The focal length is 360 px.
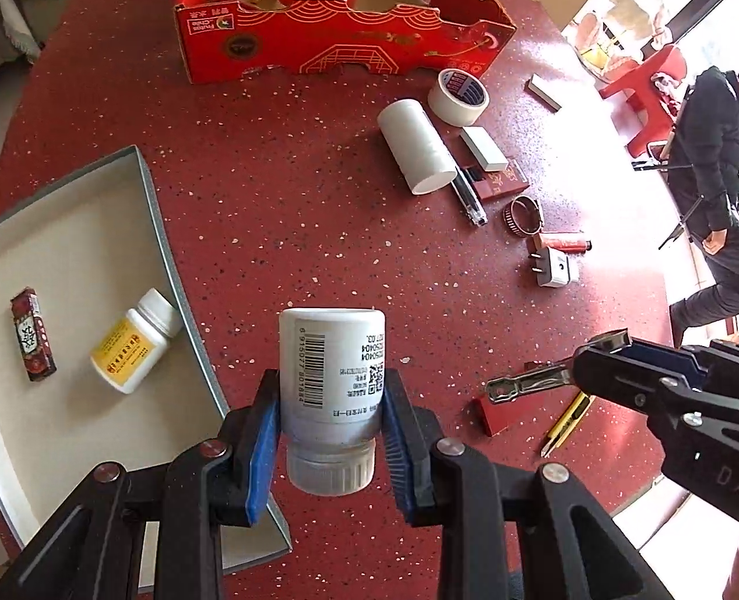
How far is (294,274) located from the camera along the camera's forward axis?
24.1 centimetres

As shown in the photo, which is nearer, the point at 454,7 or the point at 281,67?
the point at 281,67

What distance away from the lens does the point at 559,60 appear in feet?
1.268

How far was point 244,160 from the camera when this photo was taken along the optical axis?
246mm

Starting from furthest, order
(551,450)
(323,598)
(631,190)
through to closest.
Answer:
(631,190) > (551,450) > (323,598)

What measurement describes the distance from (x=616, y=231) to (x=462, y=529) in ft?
1.338

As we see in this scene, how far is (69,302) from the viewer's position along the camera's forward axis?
0.620 ft

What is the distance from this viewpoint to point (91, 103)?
8.59 inches

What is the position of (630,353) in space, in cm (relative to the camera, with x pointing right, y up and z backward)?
(12.1, -2.5, -13.2)

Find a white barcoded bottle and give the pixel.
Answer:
[330,359]

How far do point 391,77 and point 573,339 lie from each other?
29.9cm

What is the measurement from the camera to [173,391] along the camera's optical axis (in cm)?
20.2

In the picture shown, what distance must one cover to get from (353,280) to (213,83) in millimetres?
214

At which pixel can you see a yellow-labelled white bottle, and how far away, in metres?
[135, 345], 0.170 metres

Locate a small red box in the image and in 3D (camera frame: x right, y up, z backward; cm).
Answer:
(33,336), at (-23.1, -2.8, -16.6)

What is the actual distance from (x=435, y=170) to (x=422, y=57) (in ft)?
0.444

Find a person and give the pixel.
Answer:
(718, 184)

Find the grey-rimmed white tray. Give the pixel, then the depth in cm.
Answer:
[65, 219], 19.5 cm

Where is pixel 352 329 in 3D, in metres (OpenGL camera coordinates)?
(-0.005, -0.008, -0.096)

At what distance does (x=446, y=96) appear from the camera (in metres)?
0.273

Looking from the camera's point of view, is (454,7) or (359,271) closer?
(359,271)

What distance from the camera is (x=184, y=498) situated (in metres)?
0.059
